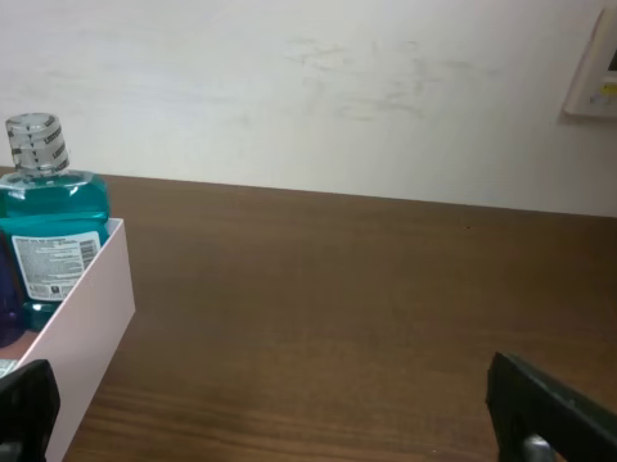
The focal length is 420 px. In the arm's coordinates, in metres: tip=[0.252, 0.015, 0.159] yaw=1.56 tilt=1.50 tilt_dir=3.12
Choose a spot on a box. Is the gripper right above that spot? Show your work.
Box: pixel (76, 342)
Going straight down, the gripper lands: below the image
Gap right in the image ≈ -0.107 m
Gap up in the image ≈ 0.125 m
Image right, in the arm's axes = (cos(yaw), sin(yaw)) = (cos(1.56), sin(1.56)) = (0.011, 1.000)
Image up, in the arm's axes = (-sin(yaw), cos(yaw)) = (-1.000, 0.011)
Move = gap right * image right + gap up * image up = -0.107 * (0.011, 1.000) + 0.125 * (-1.000, 0.011) = (-0.126, -0.106) m
New position = tip + move = (0.252, 0.015) + (-0.126, -0.106) = (0.126, -0.091) m
Length of the move = sqrt((-0.126)^2 + (-0.106)^2) = 0.165 m
Lined up (within 0.02 m)? 0.165 >= 0.02, so no
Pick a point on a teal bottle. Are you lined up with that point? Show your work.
Teal bottle: pixel (48, 200)
Going straight down, the gripper lands: below the image
Gap right in the image ≈ -0.139 m
Gap up in the image ≈ 0.187 m
Image right, in the arm's axes = (cos(yaw), sin(yaw)) = (cos(1.56), sin(1.56)) = (0.011, 1.000)
Image up, in the arm's axes = (-sin(yaw), cos(yaw)) = (-1.000, 0.011)
Move = gap right * image right + gap up * image up = -0.139 * (0.011, 1.000) + 0.187 * (-1.000, 0.011) = (-0.189, -0.137) m
New position = tip + move = (0.252, 0.015) + (-0.189, -0.137) = (0.063, -0.122) m
Length of the move = sqrt((-0.189)^2 + (-0.137)^2) = 0.233 m
Lined up (within 0.02 m)? 0.233 >= 0.02, so no
